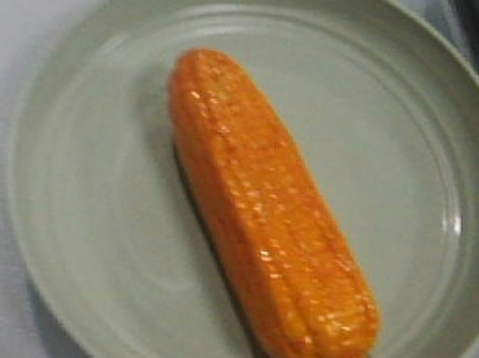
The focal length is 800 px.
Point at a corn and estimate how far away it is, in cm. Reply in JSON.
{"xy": [304, 296], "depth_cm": 26.7}
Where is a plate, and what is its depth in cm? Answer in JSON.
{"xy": [398, 129], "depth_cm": 34.2}
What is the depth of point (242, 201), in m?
0.279
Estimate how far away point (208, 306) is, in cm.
29.8
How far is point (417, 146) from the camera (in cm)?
33.8
